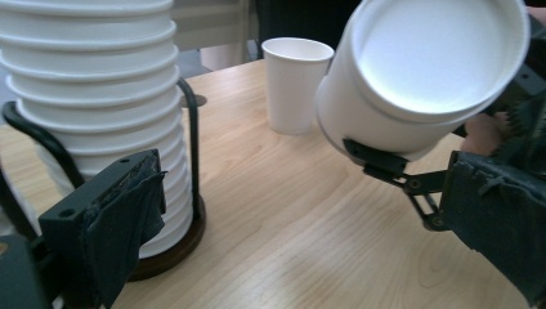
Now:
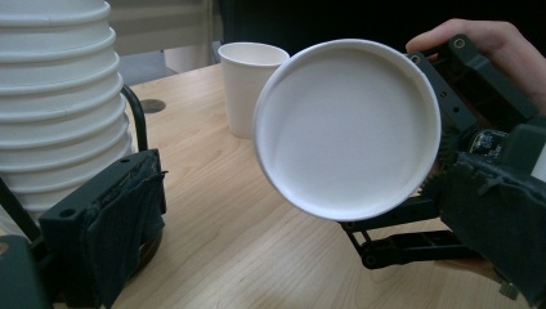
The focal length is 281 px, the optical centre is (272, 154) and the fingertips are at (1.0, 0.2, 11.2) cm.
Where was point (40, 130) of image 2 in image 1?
[107, 116]
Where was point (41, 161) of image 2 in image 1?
[107, 146]
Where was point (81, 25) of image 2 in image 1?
[149, 15]
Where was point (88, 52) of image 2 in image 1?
[153, 41]
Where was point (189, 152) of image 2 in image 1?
[231, 146]
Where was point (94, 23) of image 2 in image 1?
[159, 15]
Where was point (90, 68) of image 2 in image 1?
[153, 58]
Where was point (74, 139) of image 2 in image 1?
[135, 126]
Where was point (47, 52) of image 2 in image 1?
[119, 41]
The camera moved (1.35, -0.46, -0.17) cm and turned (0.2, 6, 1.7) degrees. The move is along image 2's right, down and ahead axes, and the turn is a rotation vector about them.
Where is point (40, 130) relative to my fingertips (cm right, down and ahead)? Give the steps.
Same point in image 1: (107, 116)
Lens distortion: small
Without the rotation = (107, 116) rotated by (-0.2, -6, -1.7) degrees = (64, 120)
Disparity in x = 64 − 40 = 24 px
Pixels from centre = 64 − 272 = -208 px
Depth = (focal length × move right − pixels from centre × move ahead) ÷ disparity = (281 × 1.35 − (-208) × (-0.17)) ÷ 24 = (379.35 − 35.36) ÷ 24 = 343.99 ÷ 24 = 14.3 cm
Right of the camera ≈ -12.0 cm
Down from the camera ≈ -1.2 cm
From the fingertips = (right, down, depth) − fingertips = (-12.0, -1.2, 14.3) − (1.0, 0.2, 11.2) = (-13.0, -1.4, 3.1) cm
Would closing now pinch that exact spot? no
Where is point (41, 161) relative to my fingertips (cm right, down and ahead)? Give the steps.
Same point in image 1: (107, 146)
Lens distortion: small
Without the rotation = (107, 146) rotated by (-0.2, -6, -1.7) degrees = (65, 152)
Disparity in x = 65 − 41 = 24 px
Pixels from centre = 65 − 272 = -207 px
Depth = (focal length × move right − pixels from centre × move ahead) ÷ disparity = (281 × 1.35 − (-207) × (-0.17)) ÷ 24 = (379.35 − 35.19) ÷ 24 = 344.16 ÷ 24 = 14.3 cm
Right of the camera ≈ -11.9 cm
Down from the camera ≈ 0.4 cm
From the fingertips = (right, down, depth) − fingertips = (-11.9, 0.4, 14.3) − (1.0, 0.2, 11.2) = (-12.9, 0.2, 3.1) cm
Would closing now pinch that exact spot? no
